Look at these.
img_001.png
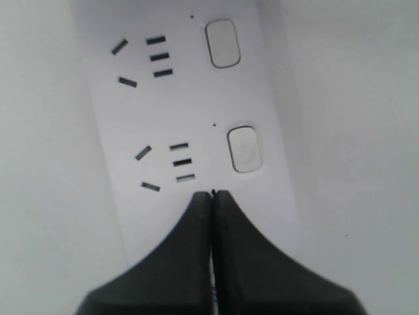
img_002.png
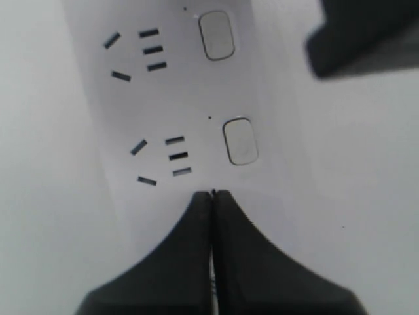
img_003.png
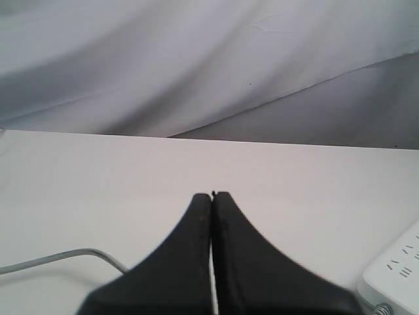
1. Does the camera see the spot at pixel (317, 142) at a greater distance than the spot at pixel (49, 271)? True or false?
true
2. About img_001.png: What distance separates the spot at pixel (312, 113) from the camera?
approximately 14.5 centimeters
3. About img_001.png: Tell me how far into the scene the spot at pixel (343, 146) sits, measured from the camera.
approximately 14.7 centimeters
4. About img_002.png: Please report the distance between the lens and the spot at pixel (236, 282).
approximately 6.1 centimeters
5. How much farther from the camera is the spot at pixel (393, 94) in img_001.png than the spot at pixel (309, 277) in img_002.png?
8.2 centimeters
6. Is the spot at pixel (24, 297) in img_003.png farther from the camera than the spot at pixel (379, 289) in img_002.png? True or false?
true
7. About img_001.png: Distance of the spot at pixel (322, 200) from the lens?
approximately 14.8 centimeters
